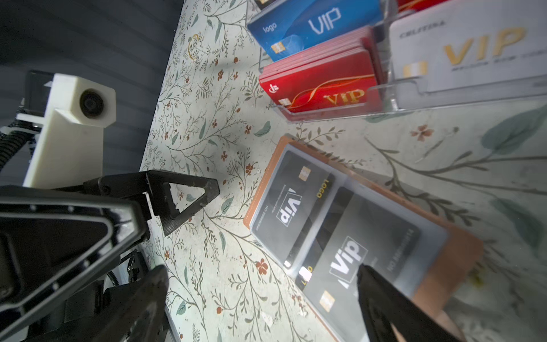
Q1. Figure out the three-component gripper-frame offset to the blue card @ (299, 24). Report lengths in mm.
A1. Estimate: 28 mm to the right, 111 mm up and 106 mm forward.

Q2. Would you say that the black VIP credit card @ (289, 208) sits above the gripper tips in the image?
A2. Yes.

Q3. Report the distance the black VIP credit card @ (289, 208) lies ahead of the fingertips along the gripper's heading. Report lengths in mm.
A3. I'd say 79 mm.

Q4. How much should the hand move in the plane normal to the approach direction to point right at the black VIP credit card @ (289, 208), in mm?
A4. The sideways and vertical offset from the gripper's axis to the black VIP credit card @ (289, 208) is 26 mm to the right and 24 mm down.

